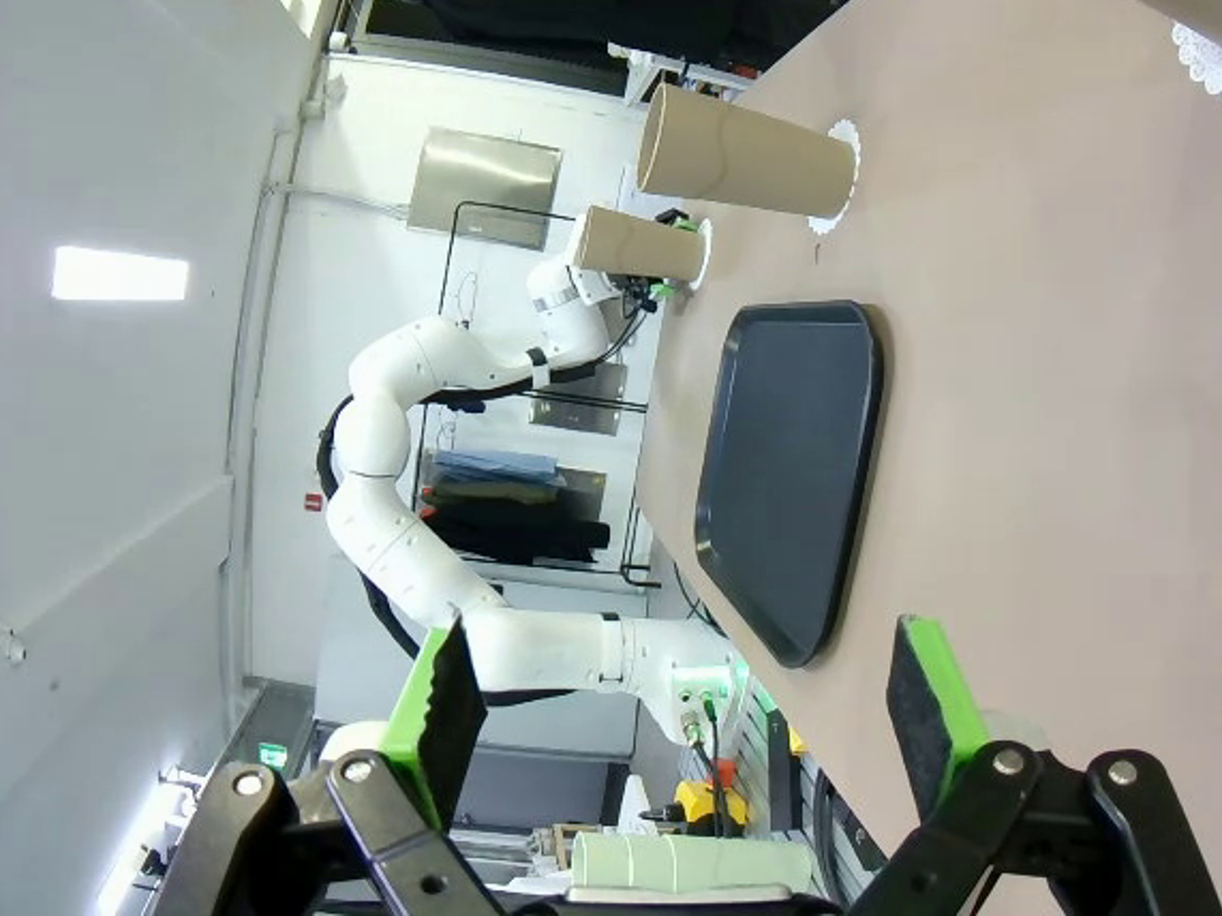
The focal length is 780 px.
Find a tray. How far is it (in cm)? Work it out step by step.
Location: (792, 465)
Edge pixels: (759, 639), (817, 302)
Size in pixels = sqrt((817 - 759)**2 + (639 - 302)**2) = 342 px
Real size ~ 26.4 cm
Distance from the camera = focal length * real size / size in pixels = 780 * 26.4 / 342 = 60.2 cm
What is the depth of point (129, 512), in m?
2.72
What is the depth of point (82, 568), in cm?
231.7
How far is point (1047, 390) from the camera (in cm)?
33.0
